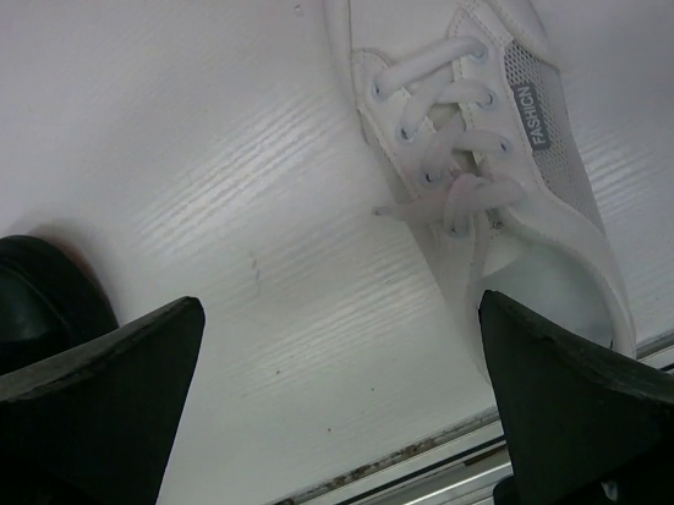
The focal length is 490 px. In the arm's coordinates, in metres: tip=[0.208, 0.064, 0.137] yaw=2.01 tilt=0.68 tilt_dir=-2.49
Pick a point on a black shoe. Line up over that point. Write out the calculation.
Black shoe: at (32, 307)
Going straight down, the gripper lands at: (384, 236)
Gap right in the picture ≈ -0.188 m
Gap up in the picture ≈ -0.035 m
Picture right, in the arm's axes = (cos(yaw), sin(yaw)) = (cos(2.01), sin(2.01)) = (-0.425, 0.905)
Picture up, in the arm's axes = (-sin(yaw), cos(yaw)) = (-0.905, -0.425)
Move = gap right × picture right + gap up × picture up = -0.188 × (-0.425, 0.905) + (-0.035) × (-0.905, -0.425) = (0.112, -0.155) m
Goal = tip + move = (0.208, 0.064) + (0.112, -0.155) = (0.320, -0.091) m
Distance to move = √(0.112² + (-0.155)²) = 0.191 m
Lined up to begin with (within 0.02 m)? 0.191 ≥ 0.02, so no
